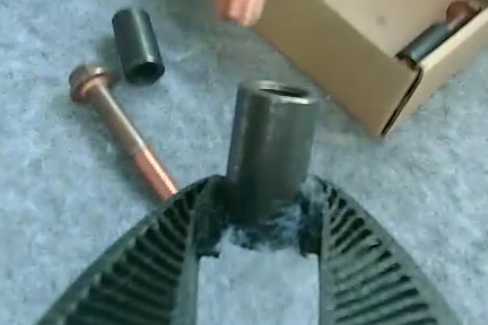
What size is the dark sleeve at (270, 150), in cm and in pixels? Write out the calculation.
True size ≈ 2.9 cm
Edge pixels: (260, 221), (280, 84)
Apparent size = √((280 − 260)² + (221 − 84)²) = 138 px
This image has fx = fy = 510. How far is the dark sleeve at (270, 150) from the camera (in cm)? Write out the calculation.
Distance from the camera = focal length × true size ÷ apparent size = 510 × 2.9 ÷ 138 = 10.7 cm
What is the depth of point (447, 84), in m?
0.271
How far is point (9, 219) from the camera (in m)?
0.188
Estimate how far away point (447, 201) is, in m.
0.228
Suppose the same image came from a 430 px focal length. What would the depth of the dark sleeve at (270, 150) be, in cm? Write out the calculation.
Distance from the camera = focal length × true size ÷ apparent size = 430 × 2.9 ÷ 138 = 9.0 cm
